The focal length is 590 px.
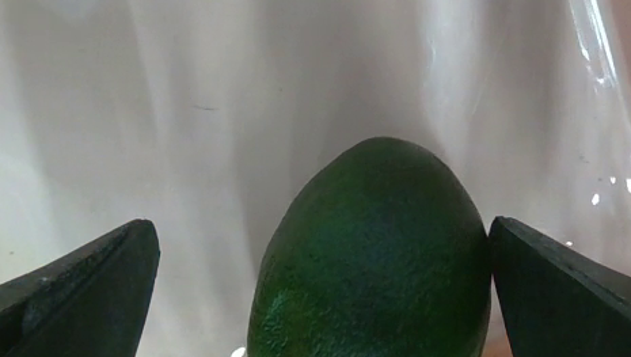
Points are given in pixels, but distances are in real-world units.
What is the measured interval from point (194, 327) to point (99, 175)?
58 mm

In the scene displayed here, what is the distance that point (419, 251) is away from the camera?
0.125m

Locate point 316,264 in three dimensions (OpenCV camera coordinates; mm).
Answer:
(0, 18, 125)

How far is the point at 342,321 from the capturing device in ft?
0.396

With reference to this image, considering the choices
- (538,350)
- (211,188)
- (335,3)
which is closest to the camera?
(538,350)

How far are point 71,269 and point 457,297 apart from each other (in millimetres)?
78

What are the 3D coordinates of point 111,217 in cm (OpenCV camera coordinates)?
(-6.1, 1.2, 17.6)

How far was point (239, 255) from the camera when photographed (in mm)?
180

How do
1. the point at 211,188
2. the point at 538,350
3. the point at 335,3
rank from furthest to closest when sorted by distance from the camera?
the point at 211,188
the point at 335,3
the point at 538,350

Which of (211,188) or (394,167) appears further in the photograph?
(211,188)

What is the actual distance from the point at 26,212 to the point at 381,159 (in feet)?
0.361

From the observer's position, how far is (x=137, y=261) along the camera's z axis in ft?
0.449

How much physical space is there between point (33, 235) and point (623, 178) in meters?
0.174

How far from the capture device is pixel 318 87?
0.519ft

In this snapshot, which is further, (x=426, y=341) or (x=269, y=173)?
(x=269, y=173)

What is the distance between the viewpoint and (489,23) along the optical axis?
0.491ft

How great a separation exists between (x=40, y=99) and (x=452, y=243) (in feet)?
0.387

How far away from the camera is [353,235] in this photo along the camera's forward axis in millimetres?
126

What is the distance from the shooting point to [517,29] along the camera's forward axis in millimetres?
149

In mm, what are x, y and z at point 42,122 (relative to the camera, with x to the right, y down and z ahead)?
(-77, -16, 166)

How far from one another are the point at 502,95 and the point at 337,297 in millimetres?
74

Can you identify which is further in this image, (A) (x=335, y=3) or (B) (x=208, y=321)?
(B) (x=208, y=321)

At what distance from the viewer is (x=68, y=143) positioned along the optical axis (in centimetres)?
16.8
